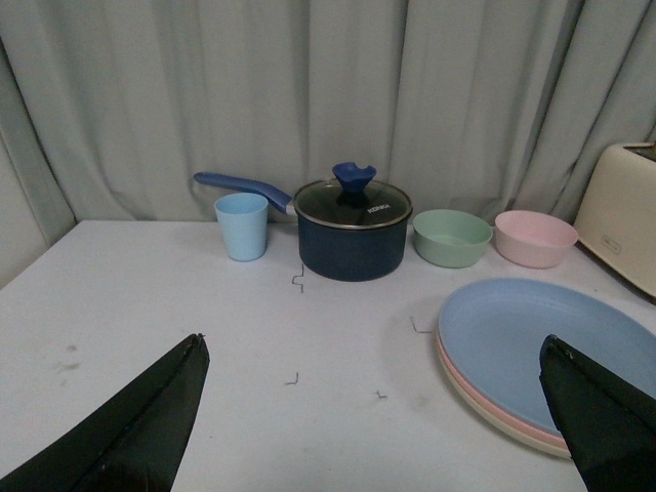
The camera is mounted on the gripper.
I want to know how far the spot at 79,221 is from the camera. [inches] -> About 28.3 inches from the camera.
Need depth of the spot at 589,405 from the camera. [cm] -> It's roughly 8.3 centimetres from the lens.
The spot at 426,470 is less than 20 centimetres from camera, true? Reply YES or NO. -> NO
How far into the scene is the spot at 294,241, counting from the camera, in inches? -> It's 26.5 inches away.
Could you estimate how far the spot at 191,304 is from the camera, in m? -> Close to 0.524 metres.
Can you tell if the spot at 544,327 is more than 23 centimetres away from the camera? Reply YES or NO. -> YES
